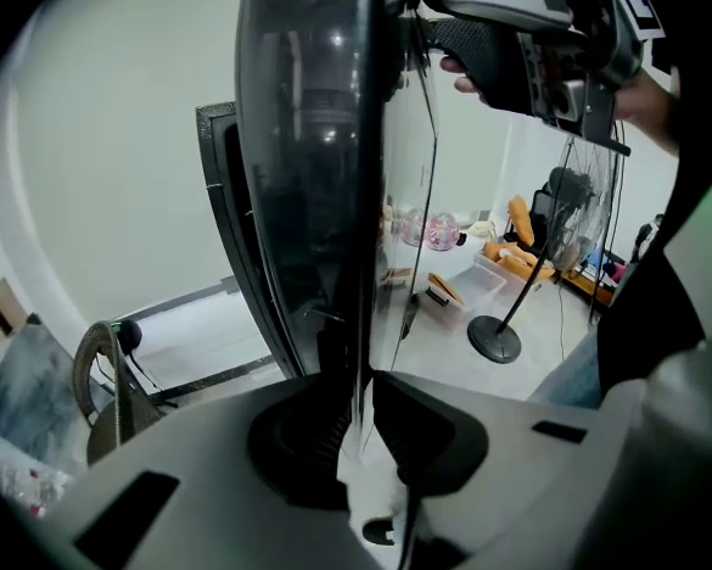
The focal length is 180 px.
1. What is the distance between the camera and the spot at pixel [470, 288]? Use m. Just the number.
1.38
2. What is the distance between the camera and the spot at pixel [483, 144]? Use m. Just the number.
1.14
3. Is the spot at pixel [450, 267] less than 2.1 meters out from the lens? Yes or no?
Yes.
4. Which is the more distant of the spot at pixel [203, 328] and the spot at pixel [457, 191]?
spot at pixel [457, 191]
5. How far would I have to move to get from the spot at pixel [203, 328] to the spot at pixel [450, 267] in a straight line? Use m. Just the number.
1.63
